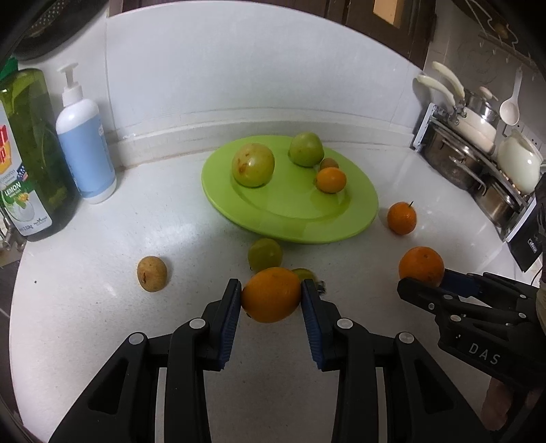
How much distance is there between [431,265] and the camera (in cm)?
12.7

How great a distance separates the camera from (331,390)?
114 mm

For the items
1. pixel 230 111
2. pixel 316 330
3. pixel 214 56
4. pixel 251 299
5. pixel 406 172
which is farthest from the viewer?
pixel 406 172

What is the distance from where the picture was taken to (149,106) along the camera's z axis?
0.741 feet

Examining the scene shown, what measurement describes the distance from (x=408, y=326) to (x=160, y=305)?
0.219 meters

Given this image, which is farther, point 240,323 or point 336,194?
point 336,194

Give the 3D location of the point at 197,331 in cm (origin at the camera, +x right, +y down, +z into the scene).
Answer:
(-2.8, 3.8, 7.0)

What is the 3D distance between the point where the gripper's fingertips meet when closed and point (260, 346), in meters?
0.048

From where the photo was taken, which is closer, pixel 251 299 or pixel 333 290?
pixel 251 299

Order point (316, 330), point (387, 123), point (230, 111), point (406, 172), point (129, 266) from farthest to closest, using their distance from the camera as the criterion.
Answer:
point (387, 123)
point (406, 172)
point (230, 111)
point (129, 266)
point (316, 330)

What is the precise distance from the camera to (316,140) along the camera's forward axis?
266mm

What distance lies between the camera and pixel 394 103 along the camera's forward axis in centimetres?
37.9

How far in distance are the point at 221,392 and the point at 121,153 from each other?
32.8 cm

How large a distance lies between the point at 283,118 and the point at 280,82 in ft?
0.218

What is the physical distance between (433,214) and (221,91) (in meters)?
0.398

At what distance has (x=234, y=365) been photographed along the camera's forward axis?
0.402 feet

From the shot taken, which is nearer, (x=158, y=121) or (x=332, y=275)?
(x=332, y=275)

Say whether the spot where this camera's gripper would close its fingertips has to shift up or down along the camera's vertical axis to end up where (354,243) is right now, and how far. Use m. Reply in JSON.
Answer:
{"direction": "up", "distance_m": 0.022}

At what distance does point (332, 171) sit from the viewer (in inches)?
9.45

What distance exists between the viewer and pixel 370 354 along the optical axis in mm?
57

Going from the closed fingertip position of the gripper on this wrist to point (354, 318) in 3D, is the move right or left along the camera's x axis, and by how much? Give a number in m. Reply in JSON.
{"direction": "right", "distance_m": 0.071}

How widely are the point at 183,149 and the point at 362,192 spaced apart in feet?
0.885

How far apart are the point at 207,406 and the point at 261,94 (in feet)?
1.265

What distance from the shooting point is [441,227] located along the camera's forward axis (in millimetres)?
259

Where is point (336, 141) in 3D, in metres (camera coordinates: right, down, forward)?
(0.138, -0.188, 0.396)

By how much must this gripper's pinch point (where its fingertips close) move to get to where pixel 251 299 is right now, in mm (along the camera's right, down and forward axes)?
(-10, 0, -26)

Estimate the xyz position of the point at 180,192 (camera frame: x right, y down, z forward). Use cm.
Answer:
(-11.0, -4.8, 23.5)
